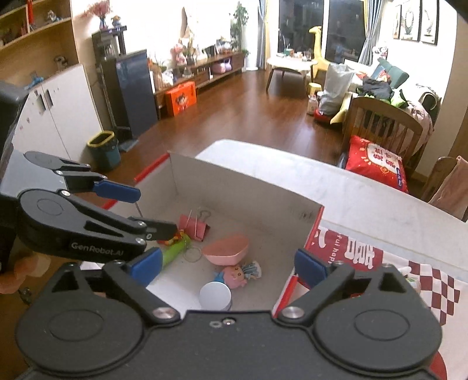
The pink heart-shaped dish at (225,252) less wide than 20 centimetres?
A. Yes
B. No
A. Yes
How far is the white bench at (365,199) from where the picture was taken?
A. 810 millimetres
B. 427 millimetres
B. 427 millimetres
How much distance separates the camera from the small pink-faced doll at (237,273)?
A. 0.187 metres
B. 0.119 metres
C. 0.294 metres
C. 0.294 metres
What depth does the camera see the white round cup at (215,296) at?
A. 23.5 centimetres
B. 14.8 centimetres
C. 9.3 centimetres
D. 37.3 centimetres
A. 23.5 centimetres
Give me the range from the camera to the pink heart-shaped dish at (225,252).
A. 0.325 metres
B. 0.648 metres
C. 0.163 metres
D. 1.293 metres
A. 0.325 metres
